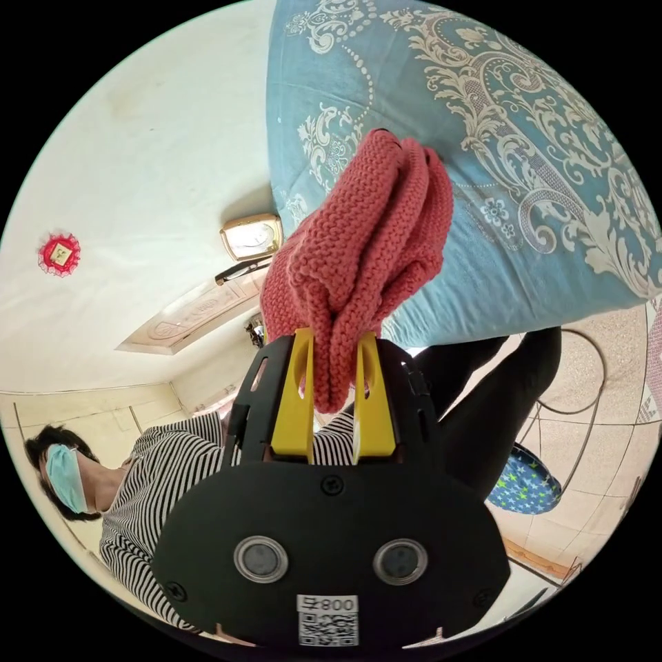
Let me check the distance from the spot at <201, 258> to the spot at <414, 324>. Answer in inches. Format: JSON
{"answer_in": 54.8}
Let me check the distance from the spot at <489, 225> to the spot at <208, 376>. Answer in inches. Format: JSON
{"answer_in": 163.7}
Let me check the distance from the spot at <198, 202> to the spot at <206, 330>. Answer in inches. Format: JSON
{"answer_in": 78.7}
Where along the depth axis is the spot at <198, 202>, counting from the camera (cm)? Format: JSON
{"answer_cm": 69.6}
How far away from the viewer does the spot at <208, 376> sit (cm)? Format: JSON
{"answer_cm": 324.6}
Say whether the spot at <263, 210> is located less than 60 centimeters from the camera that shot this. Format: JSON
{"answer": false}
